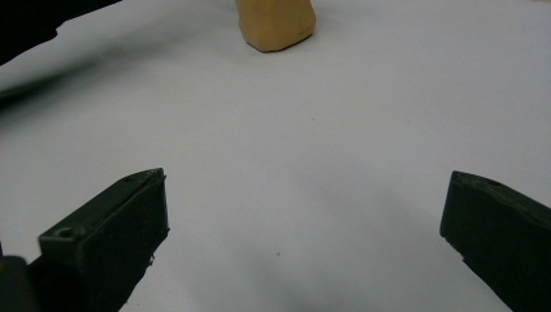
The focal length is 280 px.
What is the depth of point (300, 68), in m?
0.28
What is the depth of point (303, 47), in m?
0.30
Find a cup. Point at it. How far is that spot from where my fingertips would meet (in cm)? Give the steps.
Where the fingertips would meet: pixel (297, 172), depth ≈ 11.2 cm
Cup: pixel (276, 24), depth ≈ 28.5 cm
Ahead = object depth - fingertip depth = 28.5 - 11.2 = 17.3 cm
Right of the fingertips ≈ -0.8 cm
Down from the fingertips ≈ -14.0 cm
Straight-line distance = sqrt(ahead^2 + right^2 + down^2) = sqrt(17.3^2 + (-0.8)^2 + (-14.0)^2) = 22.3 cm
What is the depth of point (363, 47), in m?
0.28
